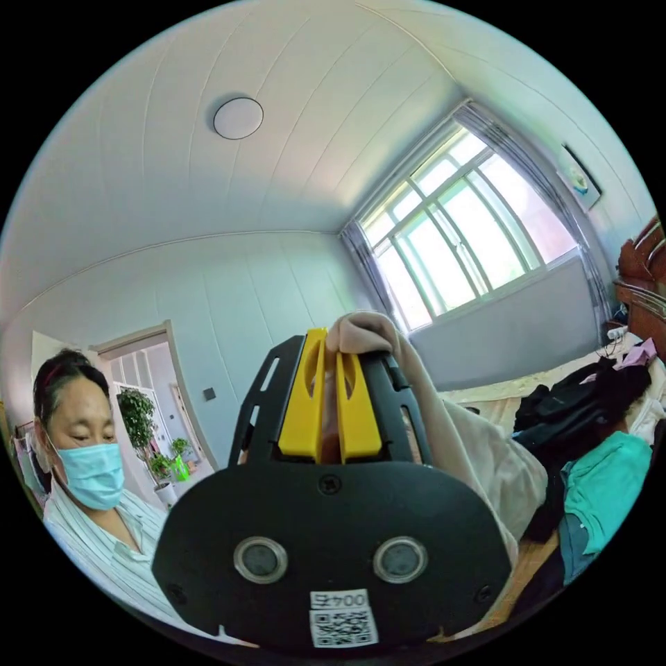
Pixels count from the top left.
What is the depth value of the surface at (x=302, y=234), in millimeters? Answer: It's roughly 3125mm from the lens.
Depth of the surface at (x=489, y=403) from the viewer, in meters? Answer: Looks like 1.177m.
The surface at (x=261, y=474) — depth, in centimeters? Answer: Approximately 4.6cm.
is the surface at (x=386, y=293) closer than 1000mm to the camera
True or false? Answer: False.
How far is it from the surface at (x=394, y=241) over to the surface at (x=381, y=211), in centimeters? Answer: Estimated: 68.1cm.
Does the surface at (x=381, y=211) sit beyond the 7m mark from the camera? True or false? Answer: False.
